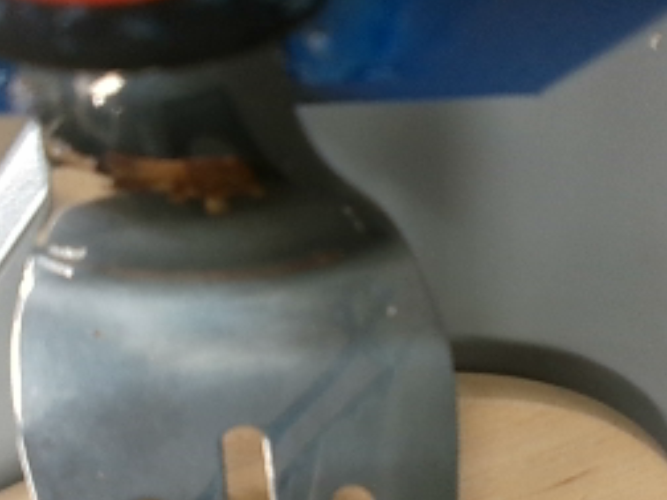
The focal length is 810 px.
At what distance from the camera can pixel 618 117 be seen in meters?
0.14

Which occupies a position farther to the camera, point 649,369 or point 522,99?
point 649,369

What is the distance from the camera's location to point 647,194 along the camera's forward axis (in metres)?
0.15

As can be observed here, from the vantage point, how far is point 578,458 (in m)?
0.15

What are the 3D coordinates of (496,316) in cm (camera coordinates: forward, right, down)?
(15.4, 3.1, 1.3)

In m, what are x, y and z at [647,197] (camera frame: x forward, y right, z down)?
(0.148, 0.057, -0.010)

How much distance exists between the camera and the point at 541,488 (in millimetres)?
150

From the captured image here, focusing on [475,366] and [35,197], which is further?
[475,366]

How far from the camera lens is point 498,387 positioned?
14.4 centimetres

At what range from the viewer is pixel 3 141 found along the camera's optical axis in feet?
0.44

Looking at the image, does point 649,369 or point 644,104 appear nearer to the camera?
point 644,104

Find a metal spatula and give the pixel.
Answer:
[234, 382]

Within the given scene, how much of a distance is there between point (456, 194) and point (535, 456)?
50mm

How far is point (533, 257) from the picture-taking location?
15.0 centimetres

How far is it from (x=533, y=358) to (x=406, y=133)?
0.05 meters

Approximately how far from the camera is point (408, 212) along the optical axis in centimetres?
14.3

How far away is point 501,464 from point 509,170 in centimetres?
5.3

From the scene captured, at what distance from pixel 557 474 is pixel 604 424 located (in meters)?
0.01
